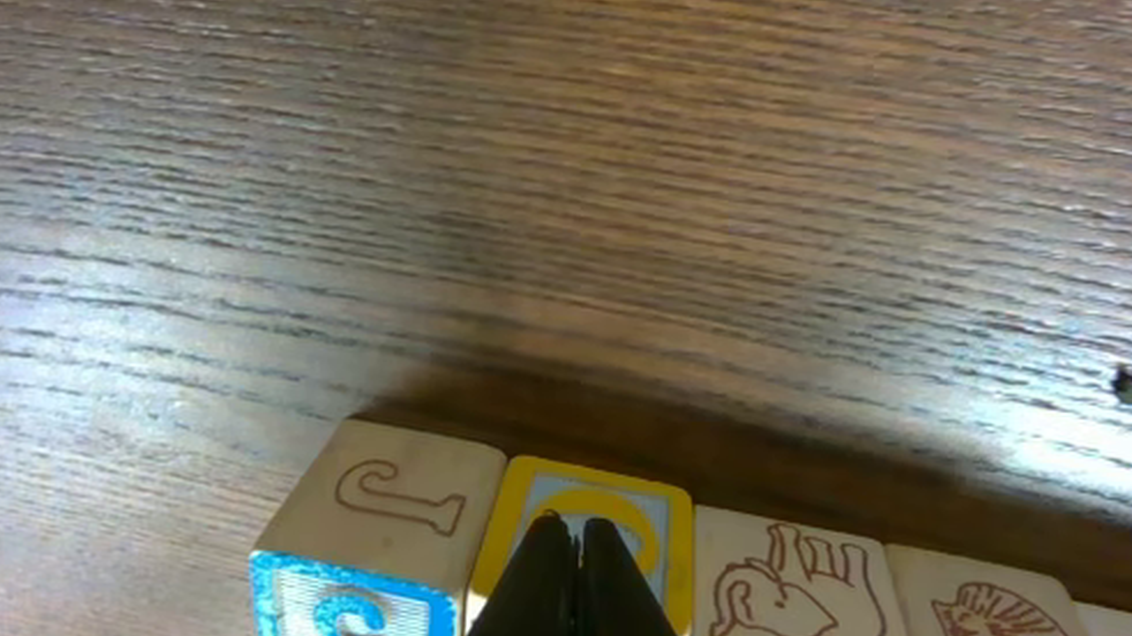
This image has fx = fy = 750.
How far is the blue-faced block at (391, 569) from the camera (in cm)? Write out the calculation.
Real size: about 2.9 cm
Opposite edges: (264, 537), (465, 588)
Apparent size = sqrt((465 - 264)^2 + (588 - 537)^2) = 207 px
Depth = focal length * real size / apparent size = 750 * 2.9 / 207 = 10.5 cm
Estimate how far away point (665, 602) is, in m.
0.098
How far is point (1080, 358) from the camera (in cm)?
10.2
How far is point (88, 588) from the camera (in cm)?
16.0
